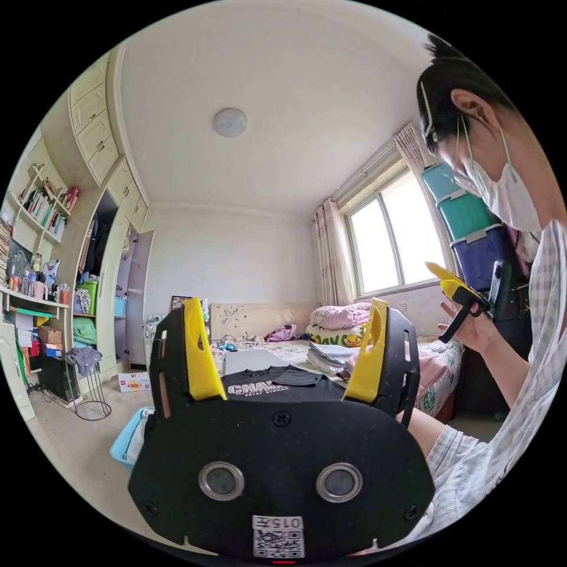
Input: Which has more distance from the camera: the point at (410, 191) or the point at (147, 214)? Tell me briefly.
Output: The point at (147, 214) sits farther back.
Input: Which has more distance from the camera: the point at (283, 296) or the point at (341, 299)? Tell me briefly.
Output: The point at (283, 296) sits farther back.
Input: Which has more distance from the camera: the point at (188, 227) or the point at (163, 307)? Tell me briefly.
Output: The point at (188, 227) sits farther back.
